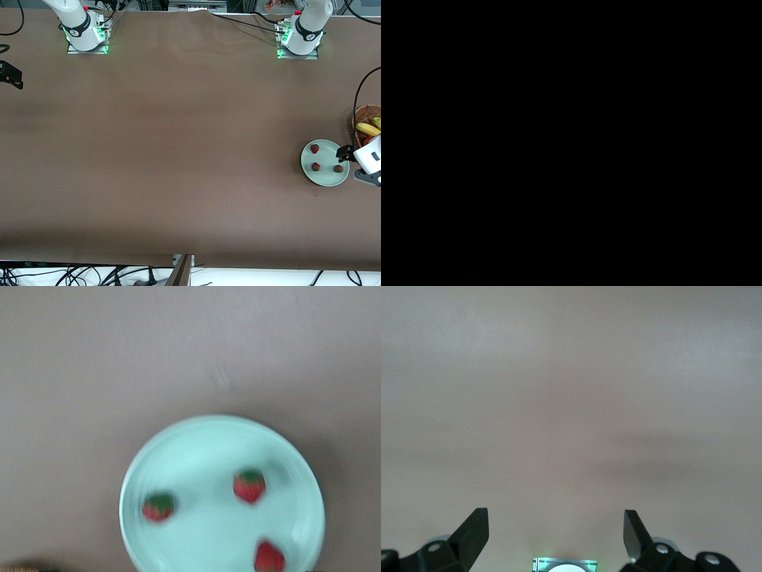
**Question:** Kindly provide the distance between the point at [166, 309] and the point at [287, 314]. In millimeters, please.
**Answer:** Approx. 114 mm

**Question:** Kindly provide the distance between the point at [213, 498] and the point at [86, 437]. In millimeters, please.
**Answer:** Approx. 143 mm

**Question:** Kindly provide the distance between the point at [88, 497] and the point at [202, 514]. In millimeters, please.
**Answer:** Approx. 122 mm

